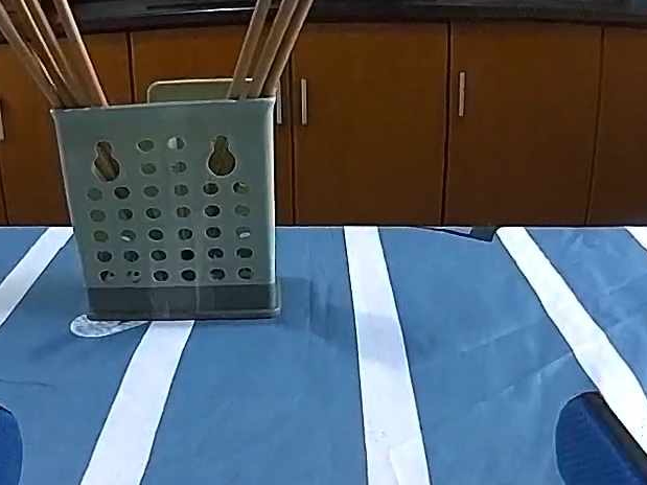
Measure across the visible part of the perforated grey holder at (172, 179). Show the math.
Real size ~ 12.8 cm
Edge pixels: (68, 203), (273, 196)
Size in pixels = sqrt((273 - 68)**2 + (203 - 196)**2) = 205 px
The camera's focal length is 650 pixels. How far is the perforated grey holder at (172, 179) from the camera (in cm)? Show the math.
Depth = focal length * real size / size in pixels = 650 * 12.8 / 205 = 40.6 cm
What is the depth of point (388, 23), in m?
1.459
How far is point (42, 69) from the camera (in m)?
0.347
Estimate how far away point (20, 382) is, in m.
0.346
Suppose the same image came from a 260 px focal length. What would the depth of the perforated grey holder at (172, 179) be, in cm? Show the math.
Depth = focal length * real size / size in pixels = 260 * 12.8 / 205 = 16.2 cm
